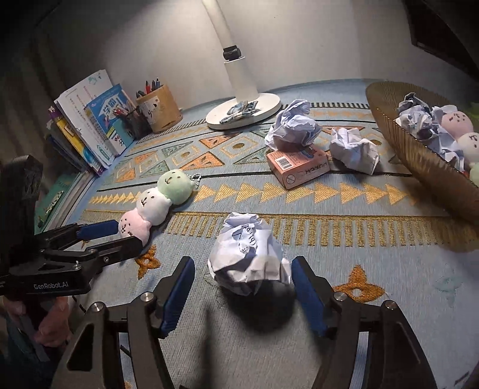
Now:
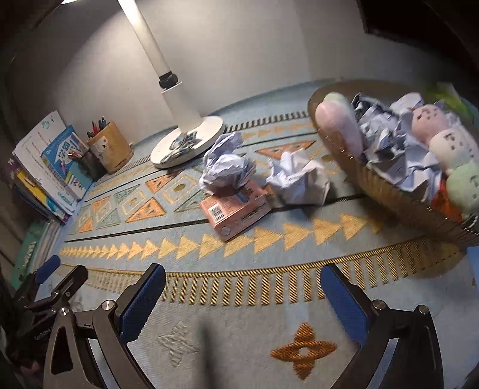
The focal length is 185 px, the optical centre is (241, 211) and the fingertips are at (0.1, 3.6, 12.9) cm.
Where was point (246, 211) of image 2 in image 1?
[311, 165]
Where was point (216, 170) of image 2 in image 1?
[292, 124]
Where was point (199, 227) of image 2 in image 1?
[261, 177]
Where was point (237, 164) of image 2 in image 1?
[311, 123]
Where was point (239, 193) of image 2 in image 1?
[303, 151]
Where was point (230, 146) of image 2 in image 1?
[301, 111]
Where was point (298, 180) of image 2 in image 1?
[356, 147]
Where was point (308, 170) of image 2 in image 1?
[364, 142]
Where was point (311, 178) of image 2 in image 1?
[365, 149]
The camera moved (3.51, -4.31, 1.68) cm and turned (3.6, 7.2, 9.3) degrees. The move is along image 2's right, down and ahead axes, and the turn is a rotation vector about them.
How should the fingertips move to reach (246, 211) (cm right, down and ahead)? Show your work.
Match in image 1: (311, 165)
Lens distortion: too large to triangulate
Depth: about 16.4 cm
Right of the camera = (x - centre x) * depth / focal length = (246 - 241) * 16.4 / 185 = 0.4 cm
Down from the camera = (y - centre y) * depth / focal length = (211 - 211) * 16.4 / 185 = 0.0 cm
From the fingertips = (right, down, depth) - fingertips = (0.4, 0.0, 16.4) - (0.1, 3.6, 12.9) = (0.3, -3.6, 3.5) cm
Between the fingers? no
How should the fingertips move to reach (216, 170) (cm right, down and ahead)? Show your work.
Match in image 1: (292, 124)
Lens distortion: too large to triangulate
Depth: about 14.8 cm
Right of the camera: about -2.1 cm
Down from the camera: about -3.4 cm
From the fingertips = (right, down, depth) - fingertips = (-2.1, -3.4, 14.8) - (0.1, 3.6, 12.9) = (-2.2, -7.0, 1.9) cm
Between the fingers? no
